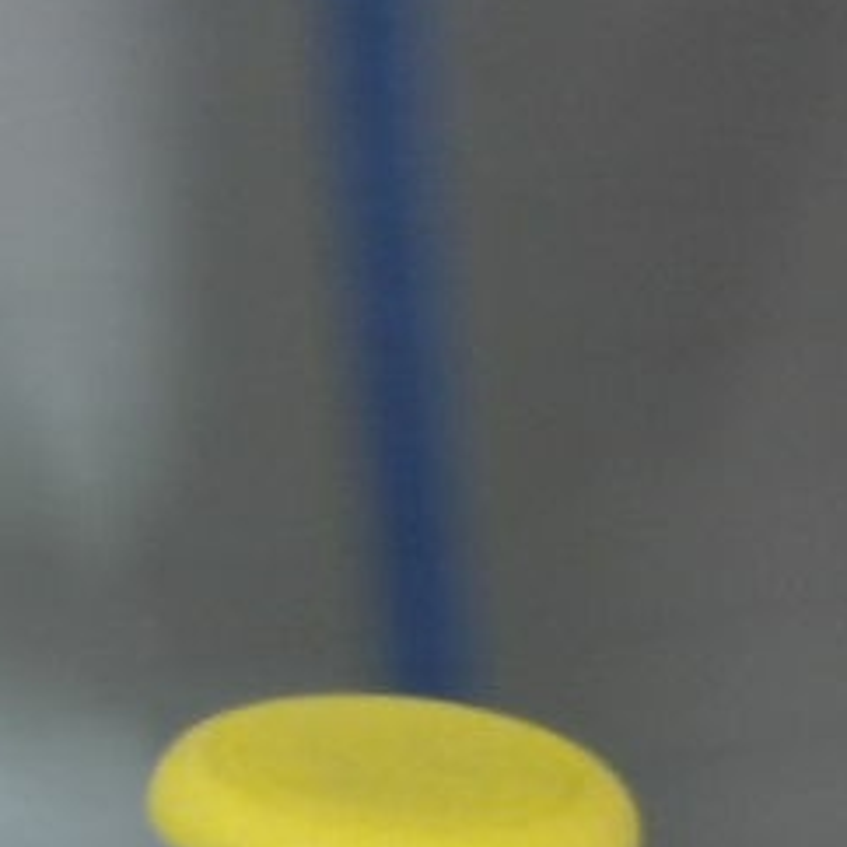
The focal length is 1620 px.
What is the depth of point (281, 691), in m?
0.21
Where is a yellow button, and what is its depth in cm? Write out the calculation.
Location: (407, 820)
Opposite edges: (155, 824), (638, 824)
Size in the image = 638 - 155 = 483 px
True size ~ 3.9 cm
Depth = focal length * true size / size in the image = 1620 * 3.9 / 483 = 13.1 cm
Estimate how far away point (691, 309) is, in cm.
20.4
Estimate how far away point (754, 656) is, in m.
0.22
